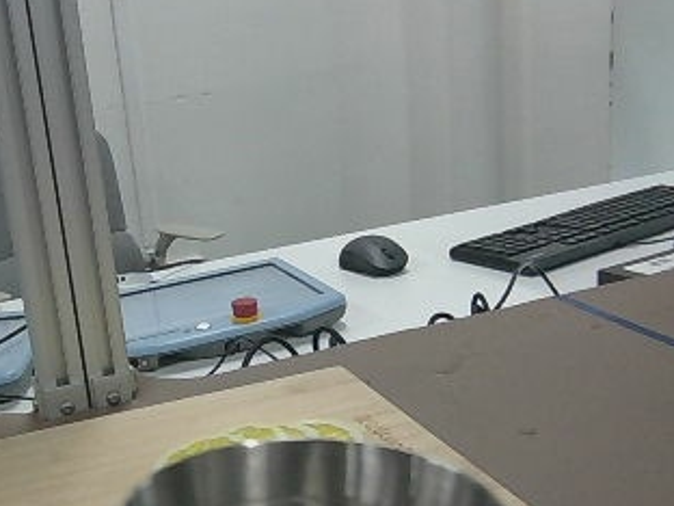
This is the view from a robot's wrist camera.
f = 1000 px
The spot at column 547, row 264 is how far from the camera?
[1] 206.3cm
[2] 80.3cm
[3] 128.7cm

3

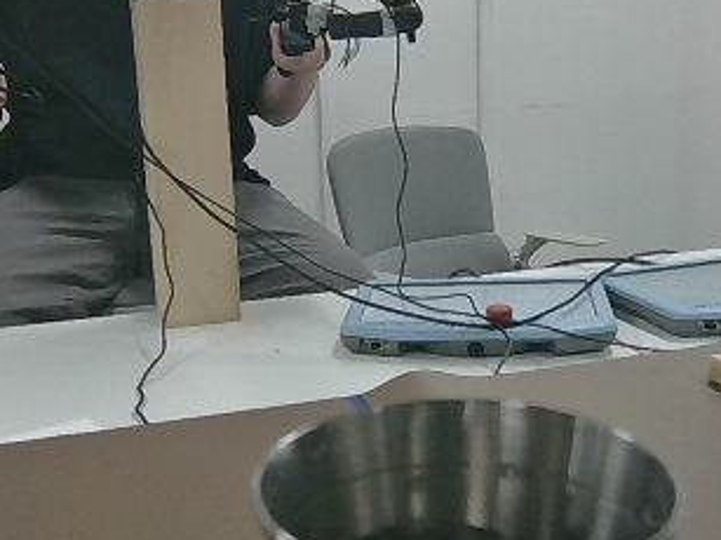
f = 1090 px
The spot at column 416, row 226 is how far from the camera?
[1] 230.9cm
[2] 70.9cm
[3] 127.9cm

1

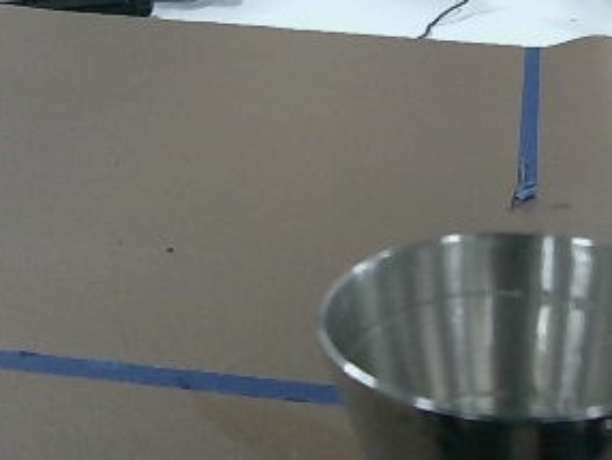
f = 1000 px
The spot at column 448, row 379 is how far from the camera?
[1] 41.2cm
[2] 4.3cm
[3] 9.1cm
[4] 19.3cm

4

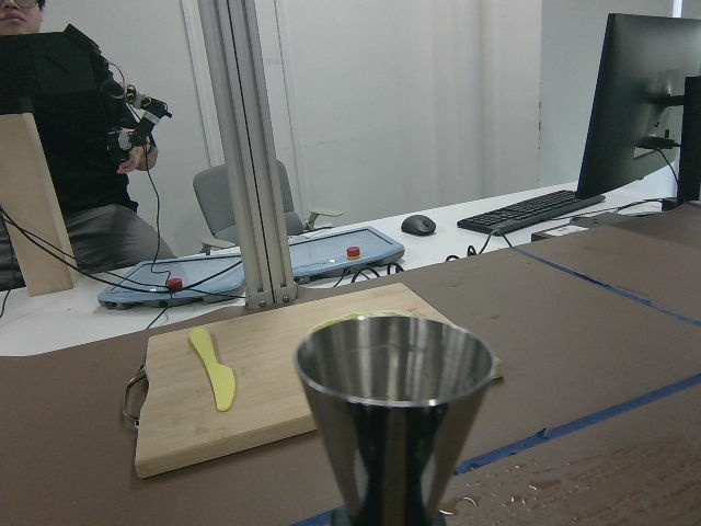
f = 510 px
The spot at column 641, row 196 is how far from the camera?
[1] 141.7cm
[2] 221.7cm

1

